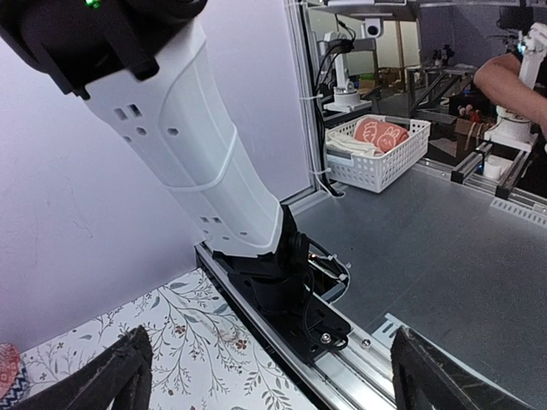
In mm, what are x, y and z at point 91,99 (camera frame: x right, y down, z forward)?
(-93, -52, 125)

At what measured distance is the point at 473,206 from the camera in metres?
0.462

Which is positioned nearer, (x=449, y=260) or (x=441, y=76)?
(x=449, y=260)

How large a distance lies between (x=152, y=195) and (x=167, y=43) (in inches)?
14.81

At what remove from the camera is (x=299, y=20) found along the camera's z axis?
0.451 m

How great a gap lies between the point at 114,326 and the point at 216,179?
0.347 meters

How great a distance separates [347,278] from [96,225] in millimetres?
390

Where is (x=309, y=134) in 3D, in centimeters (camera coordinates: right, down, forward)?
(7.7, -13.1, 56.4)

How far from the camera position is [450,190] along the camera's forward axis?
525 mm

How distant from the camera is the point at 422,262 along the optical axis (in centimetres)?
38.0

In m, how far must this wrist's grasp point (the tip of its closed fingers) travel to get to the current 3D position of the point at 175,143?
0.111

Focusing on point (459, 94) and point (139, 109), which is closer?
point (139, 109)

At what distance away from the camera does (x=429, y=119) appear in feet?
9.142

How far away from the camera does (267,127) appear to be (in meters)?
0.520

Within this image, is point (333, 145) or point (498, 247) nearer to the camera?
point (498, 247)

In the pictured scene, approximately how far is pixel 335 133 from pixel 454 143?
2.442 meters

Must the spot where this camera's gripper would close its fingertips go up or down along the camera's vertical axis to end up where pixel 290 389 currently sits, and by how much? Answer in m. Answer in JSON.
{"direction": "down", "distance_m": 0.145}

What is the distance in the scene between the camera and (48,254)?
1.195ft

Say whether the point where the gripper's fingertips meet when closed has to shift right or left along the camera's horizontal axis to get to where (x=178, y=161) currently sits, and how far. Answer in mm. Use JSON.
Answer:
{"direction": "left", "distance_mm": 53}

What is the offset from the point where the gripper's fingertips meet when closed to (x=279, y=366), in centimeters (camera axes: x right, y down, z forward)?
(0.9, 13.6, 19.9)

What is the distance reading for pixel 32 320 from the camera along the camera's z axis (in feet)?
1.164

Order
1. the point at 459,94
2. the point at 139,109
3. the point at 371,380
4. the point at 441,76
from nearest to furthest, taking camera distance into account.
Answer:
1. the point at 139,109
2. the point at 371,380
3. the point at 459,94
4. the point at 441,76

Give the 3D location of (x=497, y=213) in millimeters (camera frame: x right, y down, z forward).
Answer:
(418, 25, 426)

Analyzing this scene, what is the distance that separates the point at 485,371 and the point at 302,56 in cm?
54.6

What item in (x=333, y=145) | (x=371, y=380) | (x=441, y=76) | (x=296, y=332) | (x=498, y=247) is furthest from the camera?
(x=441, y=76)

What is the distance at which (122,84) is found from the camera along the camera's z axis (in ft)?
0.382

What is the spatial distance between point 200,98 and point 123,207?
35.3 cm
